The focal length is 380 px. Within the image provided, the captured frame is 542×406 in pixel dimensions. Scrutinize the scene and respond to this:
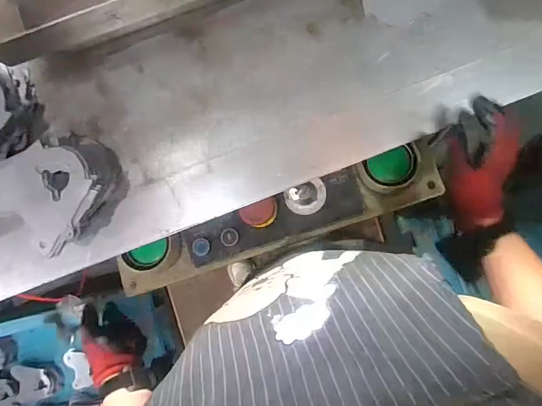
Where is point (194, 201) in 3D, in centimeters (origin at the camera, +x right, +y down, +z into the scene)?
(-11.1, -0.1, 56.9)

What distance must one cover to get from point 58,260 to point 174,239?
0.575 feet

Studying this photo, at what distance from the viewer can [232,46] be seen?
1.879 feet

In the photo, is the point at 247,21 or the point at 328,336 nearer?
the point at 328,336

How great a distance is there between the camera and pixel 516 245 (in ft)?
1.42

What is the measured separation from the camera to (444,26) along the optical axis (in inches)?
21.18

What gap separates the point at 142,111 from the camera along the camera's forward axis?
588 mm

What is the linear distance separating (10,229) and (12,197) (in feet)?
0.36

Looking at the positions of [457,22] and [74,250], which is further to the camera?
[74,250]

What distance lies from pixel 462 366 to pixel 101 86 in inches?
23.47

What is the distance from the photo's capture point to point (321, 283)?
0.31 m

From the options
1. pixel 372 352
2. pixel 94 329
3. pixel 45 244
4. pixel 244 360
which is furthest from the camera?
pixel 94 329

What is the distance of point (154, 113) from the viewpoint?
0.58 metres

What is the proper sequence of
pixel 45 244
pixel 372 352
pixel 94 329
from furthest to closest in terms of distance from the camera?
pixel 94 329 → pixel 45 244 → pixel 372 352

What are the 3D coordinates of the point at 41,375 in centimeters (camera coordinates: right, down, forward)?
(-83.0, 63.0, 139.1)

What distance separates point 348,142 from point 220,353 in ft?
1.24

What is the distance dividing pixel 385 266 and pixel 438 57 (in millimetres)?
377

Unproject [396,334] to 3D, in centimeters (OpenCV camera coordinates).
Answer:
(8.1, 8.4, 23.9)

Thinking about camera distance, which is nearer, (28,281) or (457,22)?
(457,22)

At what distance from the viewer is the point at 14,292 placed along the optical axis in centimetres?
61.9

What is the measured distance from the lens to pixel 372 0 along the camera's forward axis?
55.6 cm

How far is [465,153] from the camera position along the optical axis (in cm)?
47.1

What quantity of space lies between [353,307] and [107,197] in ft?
1.43
